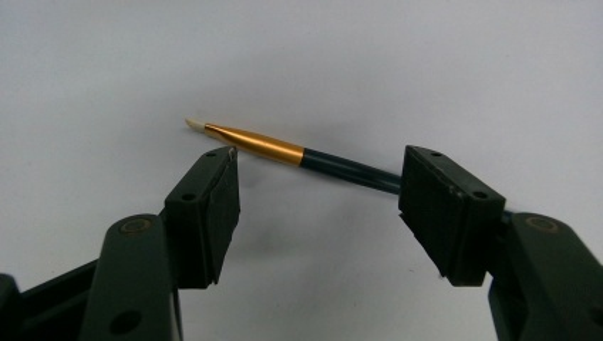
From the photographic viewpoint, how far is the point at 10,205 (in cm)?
10.3

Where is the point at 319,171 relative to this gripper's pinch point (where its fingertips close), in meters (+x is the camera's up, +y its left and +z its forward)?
(-0.005, -0.002, 0.009)

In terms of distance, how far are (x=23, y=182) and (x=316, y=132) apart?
101 millimetres

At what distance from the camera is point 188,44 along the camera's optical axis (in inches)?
4.11

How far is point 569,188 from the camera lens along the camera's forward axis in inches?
5.35

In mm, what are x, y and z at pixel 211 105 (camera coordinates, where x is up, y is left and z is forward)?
(23, 32, 108)

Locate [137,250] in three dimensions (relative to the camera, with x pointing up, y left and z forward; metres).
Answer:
(-0.016, 0.032, 0.060)

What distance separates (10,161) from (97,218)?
0.105ft

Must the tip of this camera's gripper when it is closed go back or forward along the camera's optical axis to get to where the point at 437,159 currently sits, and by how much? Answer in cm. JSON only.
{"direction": "back", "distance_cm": 1.7}

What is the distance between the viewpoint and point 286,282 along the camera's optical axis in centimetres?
12.3

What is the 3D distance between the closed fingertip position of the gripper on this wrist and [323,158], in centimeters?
0.8

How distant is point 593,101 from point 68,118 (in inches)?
8.07

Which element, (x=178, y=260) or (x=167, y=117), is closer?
(x=178, y=260)

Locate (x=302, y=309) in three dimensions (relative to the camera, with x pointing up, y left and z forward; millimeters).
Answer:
(-56, 0, 125)

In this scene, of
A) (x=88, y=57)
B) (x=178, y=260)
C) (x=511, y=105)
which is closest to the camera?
(x=178, y=260)

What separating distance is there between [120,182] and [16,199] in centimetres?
3.3

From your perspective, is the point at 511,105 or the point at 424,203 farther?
the point at 511,105

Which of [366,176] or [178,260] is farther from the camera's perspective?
[366,176]

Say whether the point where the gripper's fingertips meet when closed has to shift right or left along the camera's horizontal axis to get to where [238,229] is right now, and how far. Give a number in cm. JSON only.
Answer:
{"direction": "left", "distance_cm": 2.9}

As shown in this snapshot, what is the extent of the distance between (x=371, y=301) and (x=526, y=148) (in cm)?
9.2

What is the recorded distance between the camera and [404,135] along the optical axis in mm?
121

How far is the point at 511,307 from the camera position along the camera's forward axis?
64 millimetres

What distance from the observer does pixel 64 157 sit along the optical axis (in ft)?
0.34

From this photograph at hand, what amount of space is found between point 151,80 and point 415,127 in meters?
0.10

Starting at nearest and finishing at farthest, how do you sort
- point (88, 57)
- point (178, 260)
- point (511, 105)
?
point (178, 260), point (88, 57), point (511, 105)

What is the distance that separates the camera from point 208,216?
7.0cm

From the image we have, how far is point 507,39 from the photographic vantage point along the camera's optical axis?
0.397ft
